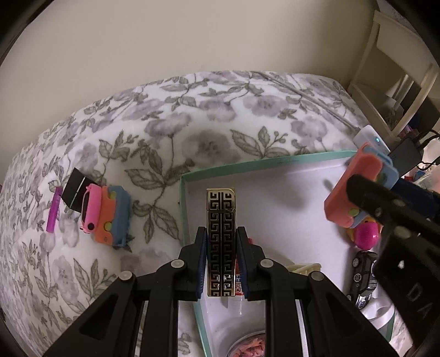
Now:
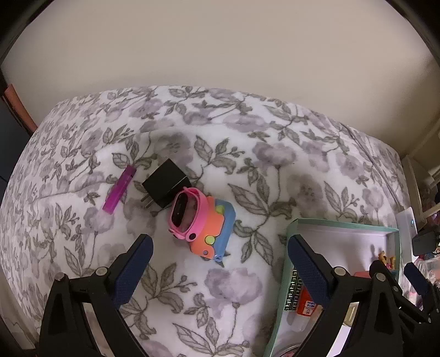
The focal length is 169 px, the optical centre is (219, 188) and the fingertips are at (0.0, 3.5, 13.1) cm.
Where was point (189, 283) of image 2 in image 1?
[110, 276]
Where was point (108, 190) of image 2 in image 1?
[48, 213]
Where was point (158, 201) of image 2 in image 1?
[72, 208]
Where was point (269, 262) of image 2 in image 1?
[175, 236]
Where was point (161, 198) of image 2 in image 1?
[73, 204]
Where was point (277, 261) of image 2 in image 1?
[182, 233]
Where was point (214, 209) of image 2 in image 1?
[107, 196]
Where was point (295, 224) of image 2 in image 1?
[181, 184]
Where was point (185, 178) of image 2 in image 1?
[85, 179]
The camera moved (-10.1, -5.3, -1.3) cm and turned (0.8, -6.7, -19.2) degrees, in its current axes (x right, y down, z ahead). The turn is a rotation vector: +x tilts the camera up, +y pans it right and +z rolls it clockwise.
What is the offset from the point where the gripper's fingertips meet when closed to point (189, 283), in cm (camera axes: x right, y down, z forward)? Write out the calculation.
In image 1: (110, 276)
Lens distortion: too large to triangulate
Depth by eye ≈ 17.5 cm
Right of the camera ≈ -3.5 cm
Down from the camera ≈ 11.2 cm
From the fingertips = (right, down, depth) - fingertips = (-3.5, 11.2, 17.5) - (0.0, 3.5, 13.1) = (-3.5, 7.7, 4.4) cm
Is that point where the fingertips would close? no
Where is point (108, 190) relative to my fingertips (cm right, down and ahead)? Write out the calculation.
In image 1: (48, 213)
Lens distortion: too large to triangulate
Depth by eye ≈ 22.5 cm
Right of the camera ≈ -17.4 cm
Down from the camera ≈ 0.2 cm
From the fingertips = (right, down, depth) - fingertips = (-17.4, 0.2, 22.5) - (0.0, 3.5, 13.1) = (-17.4, -3.3, 9.4) cm
Is that point where the fingertips would close? no
